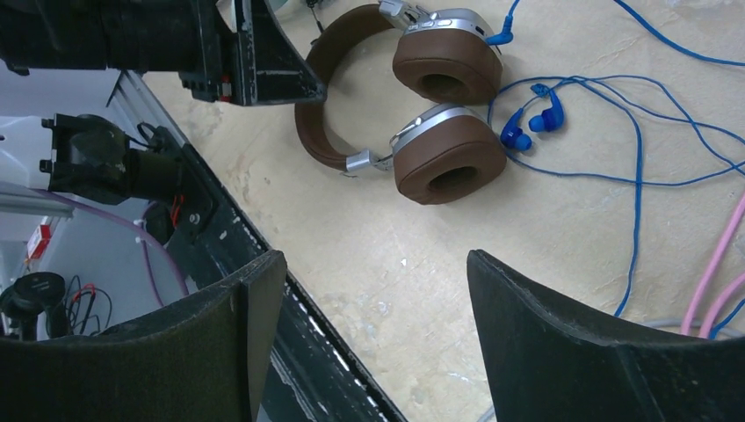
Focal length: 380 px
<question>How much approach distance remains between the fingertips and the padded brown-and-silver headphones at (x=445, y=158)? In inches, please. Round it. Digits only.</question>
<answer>4</answer>
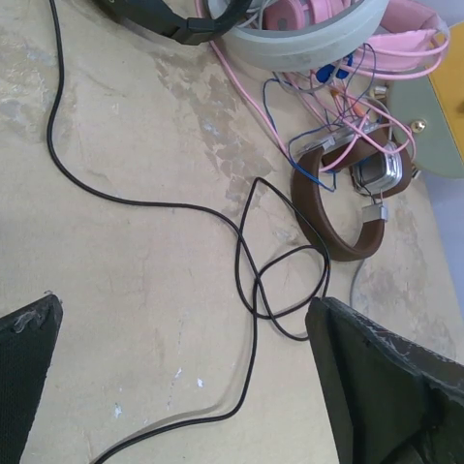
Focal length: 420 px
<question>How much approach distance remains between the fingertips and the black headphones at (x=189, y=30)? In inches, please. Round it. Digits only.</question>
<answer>11</answer>
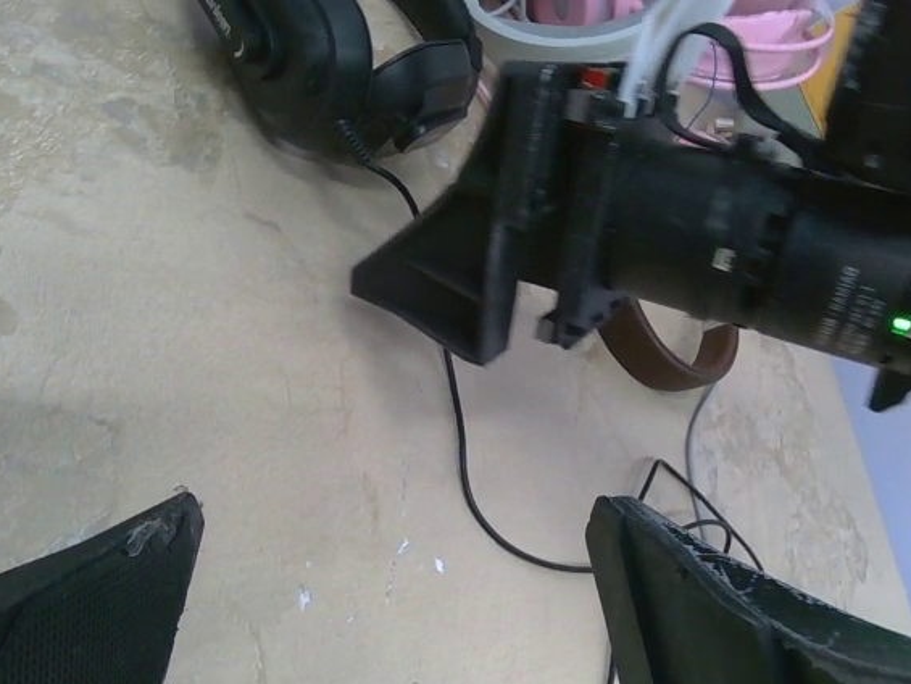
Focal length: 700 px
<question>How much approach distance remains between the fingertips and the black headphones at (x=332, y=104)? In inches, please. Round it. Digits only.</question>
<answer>8</answer>
